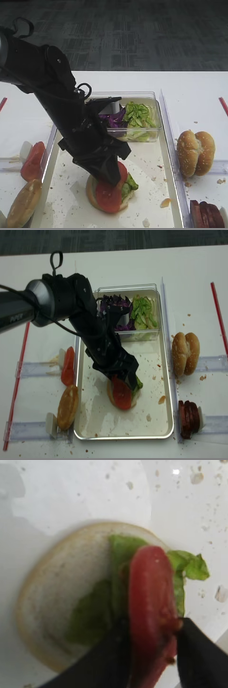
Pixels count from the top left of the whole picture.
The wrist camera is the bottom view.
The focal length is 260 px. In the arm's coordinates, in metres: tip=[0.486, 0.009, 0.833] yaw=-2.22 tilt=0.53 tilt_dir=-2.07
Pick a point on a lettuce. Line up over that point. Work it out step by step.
Lettuce: pixel (101, 615)
Spot straight below the gripper: (118, 605)
Gap right in the picture ≈ -0.017 m
Gap up in the picture ≈ 0.004 m
Picture right, in the arm's axes = (cos(yaw), sin(yaw)) = (cos(-2.22), sin(-2.22)) = (-0.605, -0.797)
Picture up, in the arm's axes = (-sin(yaw), cos(yaw)) = (0.797, -0.605)
Move = gap right * picture right + gap up * picture up = -0.017 * (-0.605, -0.797) + 0.004 * (0.797, -0.605) = (0.013, 0.011) m
Goal = tip + move = (0.486, 0.009) + (0.013, 0.011) = (0.499, 0.020) m
Distance to move = sqrt(0.013^2 + 0.011^2) = 0.017 m
Lined up before the move (within 0.02 m)? 0.017 < 0.02, so yes
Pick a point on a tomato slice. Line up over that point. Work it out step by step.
Tomato slice: pixel (151, 615)
Spot straight below the gripper: (118, 605)
Gap right in the picture ≈ -0.011 m, after correcting for the viewing angle (in raw pixels, the point is right of the landing spot)
Gap up in the picture ≈ 0.019 m, after correcting for the viewing angle (in raw pixels, the point is below the landing spot)
Picture right, in the arm's axes = (cos(yaw), sin(yaw)) = (cos(-2.22), sin(-2.22)) = (-0.605, -0.797)
Picture up, in the arm's axes = (-sin(yaw), cos(yaw)) = (0.797, -0.605)
Move = gap right * picture right + gap up * picture up = -0.011 * (-0.605, -0.797) + 0.019 * (0.797, -0.605) = (0.022, -0.003) m
Goal = tip + move = (0.486, 0.009) + (0.022, -0.003) = (0.508, 0.006) m
Distance to move = sqrt(0.022^2 + (-0.003)^2) = 0.022 m
Lined up before the move (within 0.02 m)? 0.022 >= 0.02, so no
